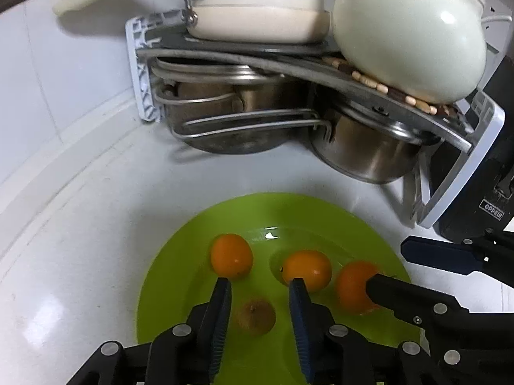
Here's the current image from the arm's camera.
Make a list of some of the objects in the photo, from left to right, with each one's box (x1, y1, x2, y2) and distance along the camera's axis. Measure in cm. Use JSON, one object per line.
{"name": "stainless steel pot", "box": [152, 59, 326, 154], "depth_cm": 22.5}
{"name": "orange fruit", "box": [210, 234, 253, 279], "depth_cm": 17.6}
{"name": "orange fruit", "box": [281, 250, 332, 292], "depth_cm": 17.2}
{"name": "stainless steel pot", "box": [310, 95, 439, 184], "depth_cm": 24.5}
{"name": "wooden bead trivet", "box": [321, 56, 451, 116], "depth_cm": 18.3}
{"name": "orange fruit", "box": [336, 261, 379, 314], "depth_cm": 15.8}

